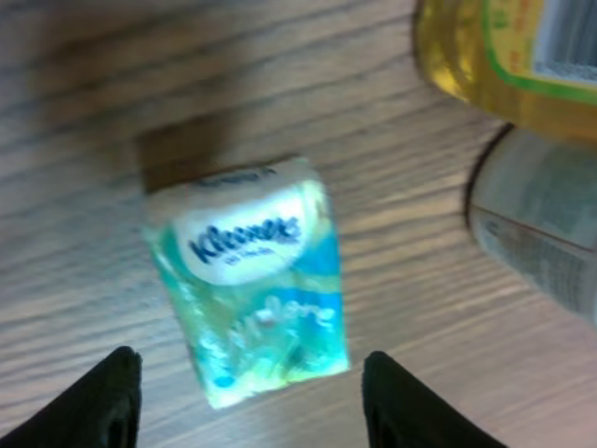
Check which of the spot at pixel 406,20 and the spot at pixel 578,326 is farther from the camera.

the spot at pixel 578,326

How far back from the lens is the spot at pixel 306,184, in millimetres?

approximately 111 mm

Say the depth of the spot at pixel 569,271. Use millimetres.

approximately 128 mm

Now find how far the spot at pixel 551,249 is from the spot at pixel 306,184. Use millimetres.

approximately 81 mm

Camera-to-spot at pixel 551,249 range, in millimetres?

approximately 131 mm

